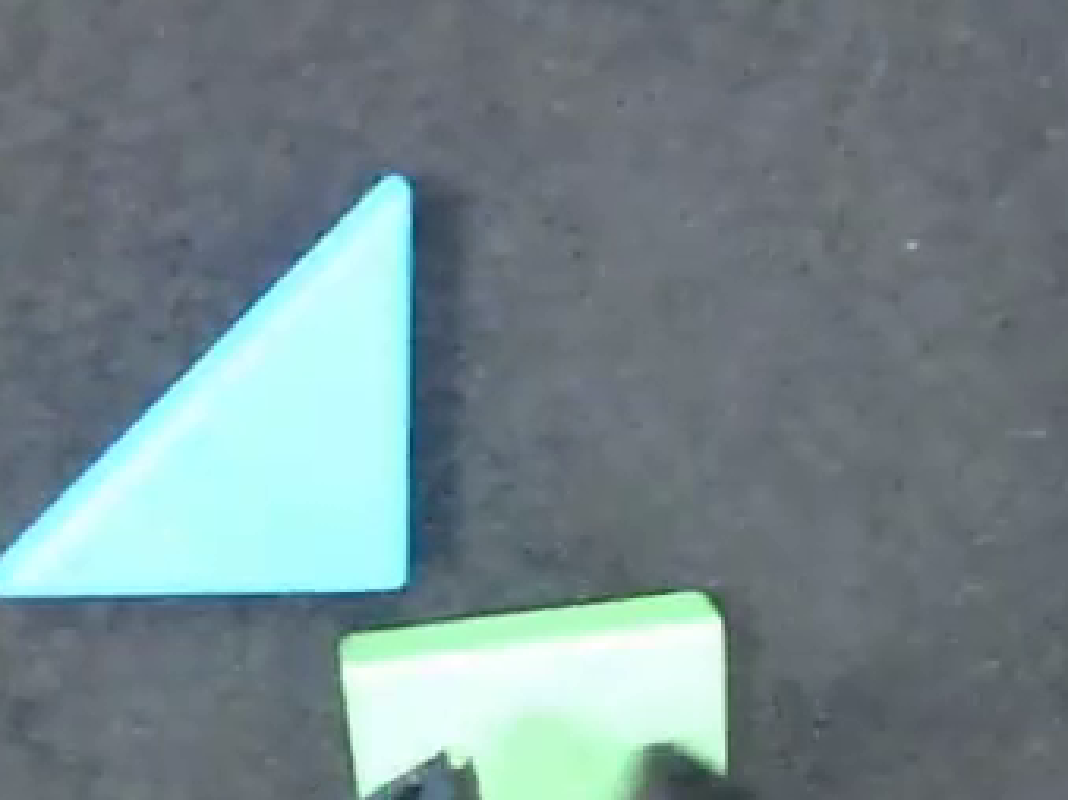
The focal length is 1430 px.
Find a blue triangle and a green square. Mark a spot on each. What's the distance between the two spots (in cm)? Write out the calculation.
Blue triangle: at (272, 458), depth: about 12.1 cm
Green square: at (537, 688), depth: about 13.3 cm
Gap across the image: about 3.0 cm
Depth gap = 13.3 - 12.1 = 1.2 cm
Straight-line distance = sqrt(gap across the image^2 + depth gap^2) = sqrt(3.0^2 + 1.2^2) = 3.2 cm
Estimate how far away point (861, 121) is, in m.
0.128
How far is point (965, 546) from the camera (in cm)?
14.7
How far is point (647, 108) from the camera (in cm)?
12.4
